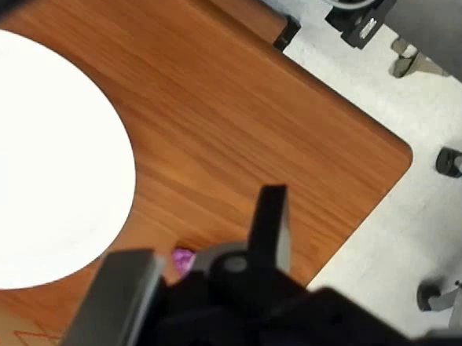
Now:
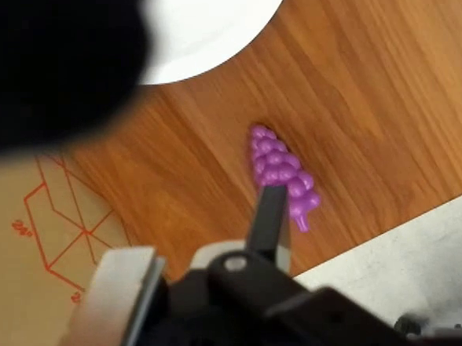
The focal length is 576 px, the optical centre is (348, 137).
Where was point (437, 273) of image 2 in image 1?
[434, 236]
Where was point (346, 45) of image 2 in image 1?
[211, 167]
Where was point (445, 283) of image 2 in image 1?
[445, 241]
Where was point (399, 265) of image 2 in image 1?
[399, 243]
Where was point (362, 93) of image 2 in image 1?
[241, 194]
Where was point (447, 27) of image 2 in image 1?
[278, 124]
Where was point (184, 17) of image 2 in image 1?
[75, 212]
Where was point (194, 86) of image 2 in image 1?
[114, 242]
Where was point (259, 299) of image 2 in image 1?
on the gripper
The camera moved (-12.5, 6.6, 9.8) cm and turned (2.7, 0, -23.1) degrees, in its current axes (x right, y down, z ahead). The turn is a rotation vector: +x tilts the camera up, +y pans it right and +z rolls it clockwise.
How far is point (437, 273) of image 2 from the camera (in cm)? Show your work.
Match in image 1: (434, 236)
Lens distortion: small
Without the rotation = (434, 236) rotated by (-2.7, 0, 23.1) degrees = (383, 290)
Shift in x = 383 - 437 = -54 px
Pixels from centre = 383 - 348 = 35 px
Depth = (focal length * move right - pixels from centre * move ahead) / shift = (576 * (-12.5) - 35 * 9.8) / (-54) = (-7200 - 343) / (-54) = -7543 / (-54) = 139.7 cm
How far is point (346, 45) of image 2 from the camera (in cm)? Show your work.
Match in image 1: (211, 167)
Lens distortion: small
Without the rotation = (211, 167) rotated by (-2.7, 0, 23.1) degrees = (205, 137)
Shift in x = 205 - 346 = -141 px
Pixels from centre = 205 - 348 = -143 px
Depth = (focal length * move right - pixels from centre * move ahead) / shift = (576 * (-12.5) - (-143) * 9.8) / (-141) = (-7200 - (-1401.4)) / (-141) = -5798.6 / (-141) = 41.1 cm
